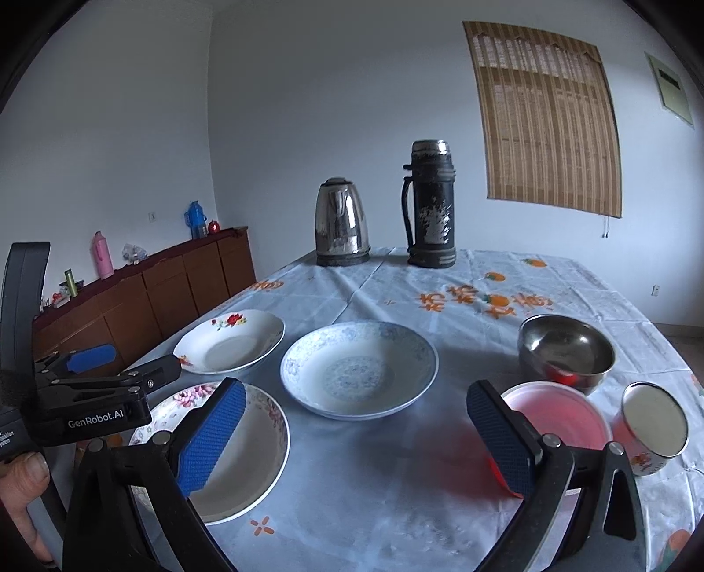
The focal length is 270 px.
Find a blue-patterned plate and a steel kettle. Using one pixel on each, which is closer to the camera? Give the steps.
Blue-patterned plate: at (348, 370), depth ≈ 32.2 cm
Steel kettle: at (341, 223), depth ≈ 72.0 cm
Comparison: 32.2 < 72.0
Answer: blue-patterned plate
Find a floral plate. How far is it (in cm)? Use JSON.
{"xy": [250, 465], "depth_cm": 19.7}
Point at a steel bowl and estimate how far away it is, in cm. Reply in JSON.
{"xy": [558, 348], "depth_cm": 25.7}
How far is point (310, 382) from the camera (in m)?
0.303
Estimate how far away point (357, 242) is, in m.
0.753
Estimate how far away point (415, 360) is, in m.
0.316
